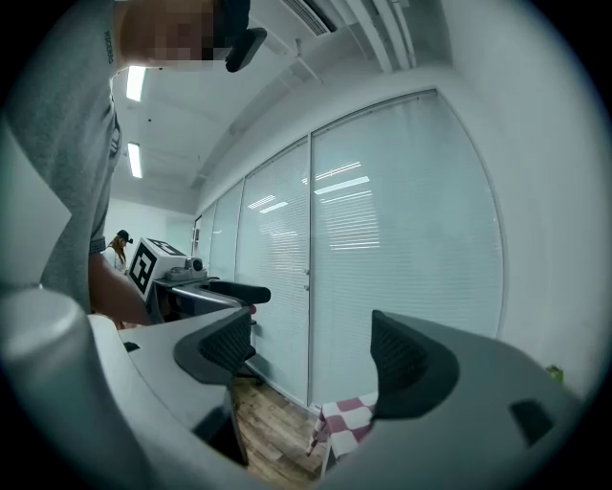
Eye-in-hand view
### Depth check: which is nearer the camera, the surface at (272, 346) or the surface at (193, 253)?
The surface at (272, 346).

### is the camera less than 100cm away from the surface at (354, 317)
Yes.

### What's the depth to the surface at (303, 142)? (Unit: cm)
Approximately 117.5cm.

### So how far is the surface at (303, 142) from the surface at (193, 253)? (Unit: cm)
Approximately 390.4cm.

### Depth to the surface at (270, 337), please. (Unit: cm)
Approximately 112.2cm.

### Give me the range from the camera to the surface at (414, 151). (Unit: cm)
Approximately 62.5cm.

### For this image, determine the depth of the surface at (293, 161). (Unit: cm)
Approximately 122.6cm.

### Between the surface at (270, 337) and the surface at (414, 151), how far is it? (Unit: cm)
Approximately 171.8cm.

